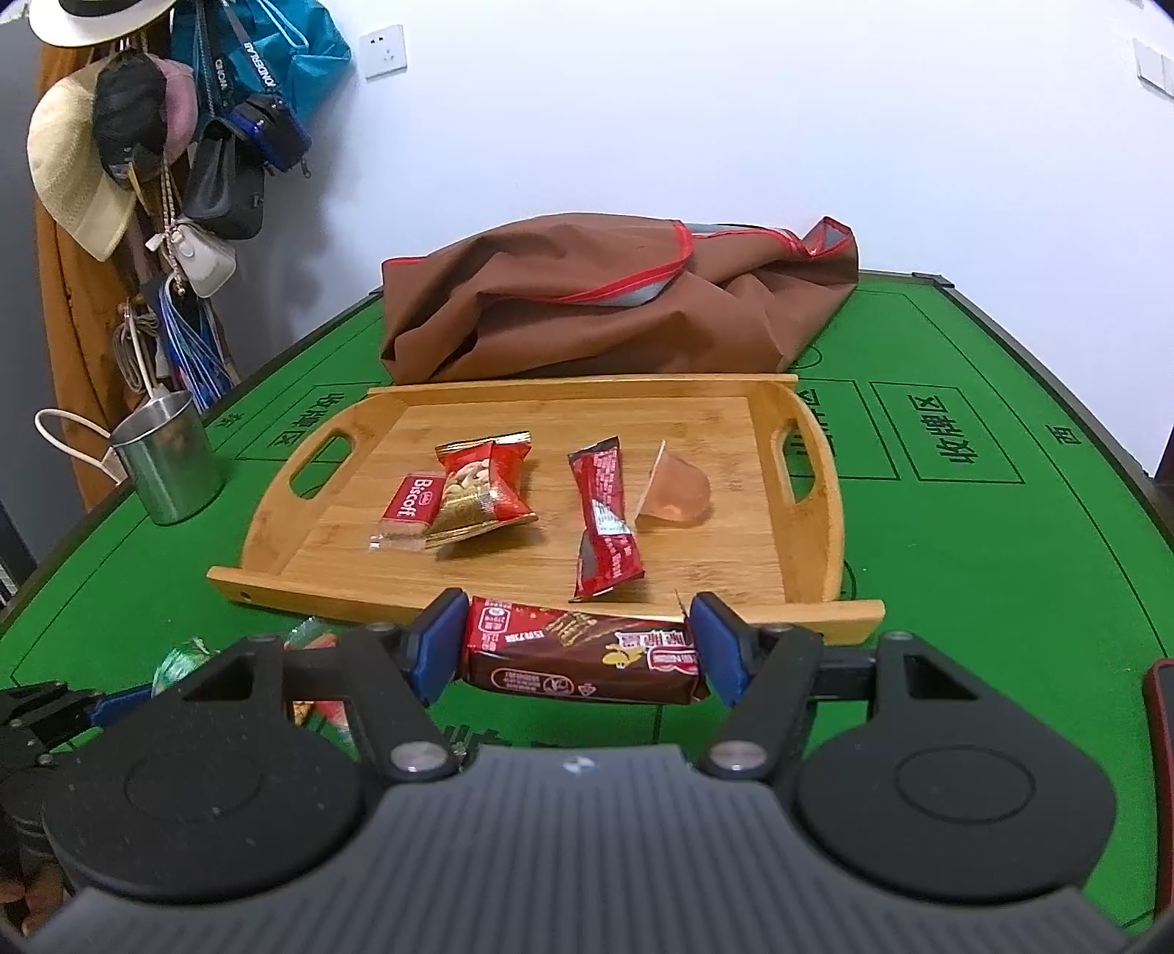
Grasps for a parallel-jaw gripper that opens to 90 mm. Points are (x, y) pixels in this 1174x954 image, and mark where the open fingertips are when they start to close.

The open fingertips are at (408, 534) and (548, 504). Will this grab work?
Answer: Yes

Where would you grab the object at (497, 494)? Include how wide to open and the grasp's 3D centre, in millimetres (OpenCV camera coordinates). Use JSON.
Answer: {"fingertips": [[429, 514], [547, 496]], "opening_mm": 74, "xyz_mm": [-56, 23, 330]}

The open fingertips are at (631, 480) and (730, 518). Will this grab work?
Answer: Yes

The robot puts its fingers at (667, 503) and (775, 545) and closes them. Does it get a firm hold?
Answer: No

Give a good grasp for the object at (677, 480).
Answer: [[636, 485], [721, 516]]

